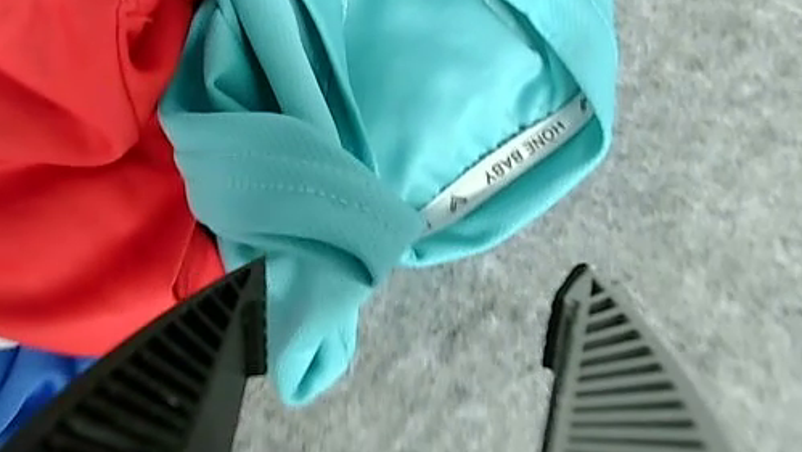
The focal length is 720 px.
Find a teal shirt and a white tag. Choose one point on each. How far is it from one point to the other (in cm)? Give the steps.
Teal shirt: at (392, 90), depth ≈ 20.7 cm
White tag: at (539, 140), depth ≈ 21.1 cm
Gap in the image plane ≈ 4.5 cm
Depth gap = 21.1 - 20.7 = 0.4 cm
Straight-line distance = sqrt(gap in the image plane^2 + depth gap^2) = sqrt(4.5^2 + 0.4^2) = 4.5 cm
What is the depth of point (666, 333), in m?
0.201
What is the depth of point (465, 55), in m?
0.207
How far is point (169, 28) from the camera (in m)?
0.176
